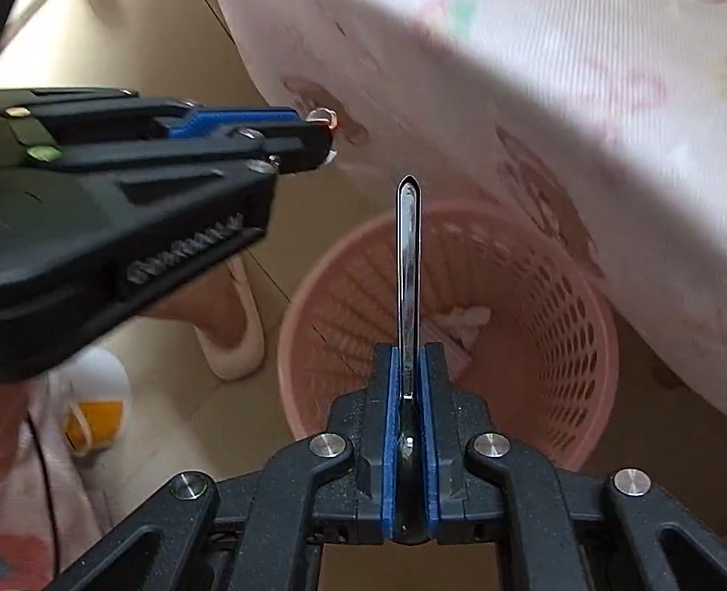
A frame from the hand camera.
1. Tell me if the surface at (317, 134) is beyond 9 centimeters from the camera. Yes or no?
Yes
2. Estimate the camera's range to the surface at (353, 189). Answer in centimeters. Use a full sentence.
The surface at (353, 189) has a depth from the camera of 60.5 centimeters.
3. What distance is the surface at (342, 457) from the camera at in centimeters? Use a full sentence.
From the viewpoint of this photo, the surface at (342, 457) is 7.8 centimeters away.
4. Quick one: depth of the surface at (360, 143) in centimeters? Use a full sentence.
The z-distance from the camera to the surface at (360, 143) is 39.4 centimeters.
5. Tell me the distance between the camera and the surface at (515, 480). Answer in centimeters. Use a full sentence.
The depth of the surface at (515, 480) is 6.9 centimeters.
